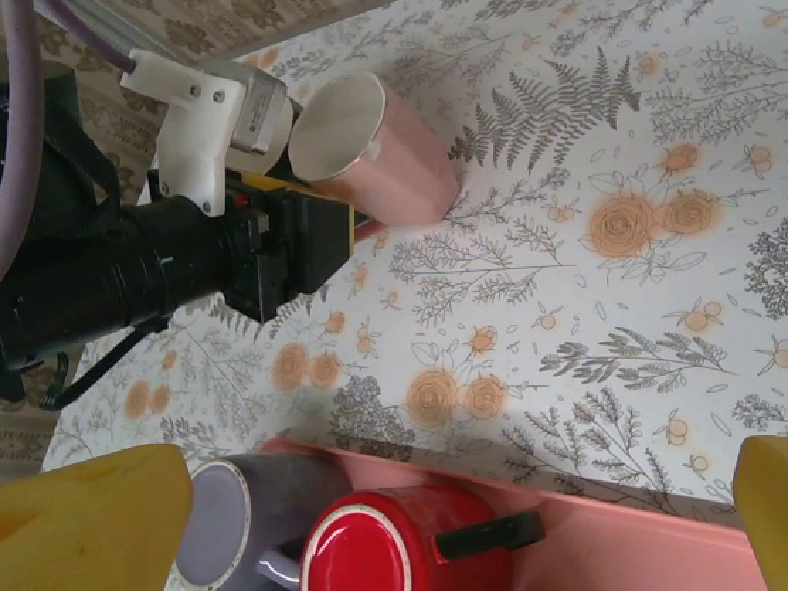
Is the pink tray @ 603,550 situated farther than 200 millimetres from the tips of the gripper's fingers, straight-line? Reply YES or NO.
YES
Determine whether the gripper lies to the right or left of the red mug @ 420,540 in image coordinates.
Right
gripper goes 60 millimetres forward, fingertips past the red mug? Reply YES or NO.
NO
